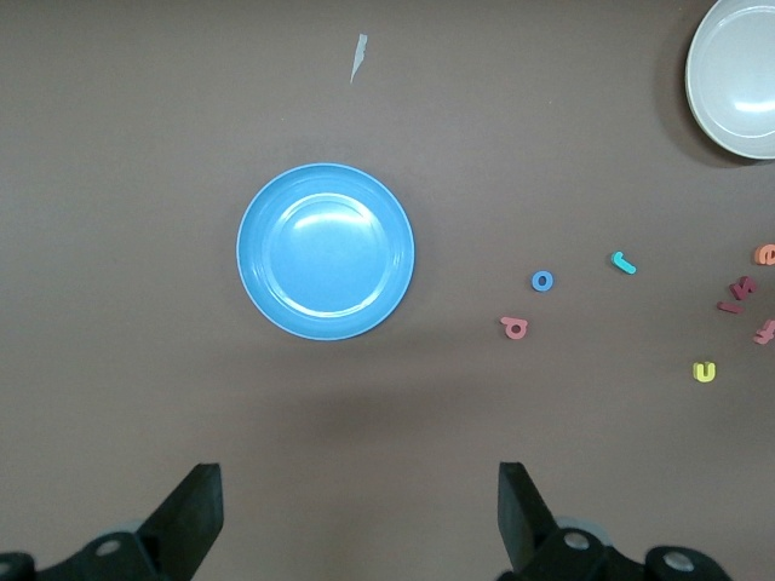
### Width across the empty blue plate near (323,252), please. Give it in inches. Round it. Just the number.
8

### Please determine how far apart the empty blue plate near (323,252) and the beige-white plate near (739,72) are. Give it in inches. Round it. Just the number.
20

